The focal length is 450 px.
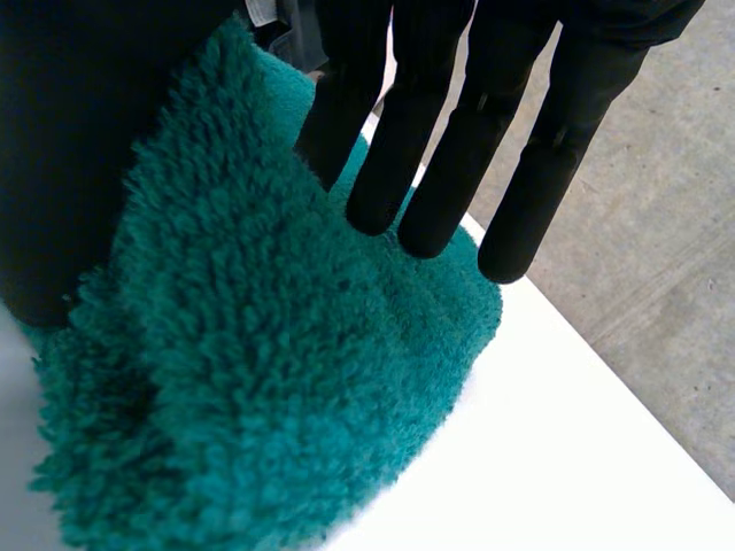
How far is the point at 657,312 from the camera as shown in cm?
54.3

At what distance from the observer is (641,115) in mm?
588

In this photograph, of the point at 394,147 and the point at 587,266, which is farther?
the point at 587,266

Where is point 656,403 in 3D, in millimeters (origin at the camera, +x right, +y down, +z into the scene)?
(346, 156, 530)

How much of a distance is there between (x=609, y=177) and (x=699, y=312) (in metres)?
0.202

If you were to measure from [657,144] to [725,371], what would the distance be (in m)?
0.285

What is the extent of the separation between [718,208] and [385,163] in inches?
22.38

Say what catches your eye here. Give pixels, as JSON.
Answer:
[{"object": "towel", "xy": [265, 380]}]

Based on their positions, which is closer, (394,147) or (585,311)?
(394,147)

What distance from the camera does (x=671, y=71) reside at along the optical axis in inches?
22.59

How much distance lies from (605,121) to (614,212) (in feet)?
0.432

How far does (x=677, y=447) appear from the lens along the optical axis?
1.591 feet

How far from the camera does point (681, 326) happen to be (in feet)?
1.728

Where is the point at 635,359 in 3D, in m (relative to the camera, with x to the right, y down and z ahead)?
(0.333, 0.108, 0.550)

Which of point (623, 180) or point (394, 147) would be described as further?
point (623, 180)

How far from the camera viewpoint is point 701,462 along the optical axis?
49.5 centimetres

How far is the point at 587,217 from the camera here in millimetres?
610

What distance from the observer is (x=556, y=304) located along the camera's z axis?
24.23 inches
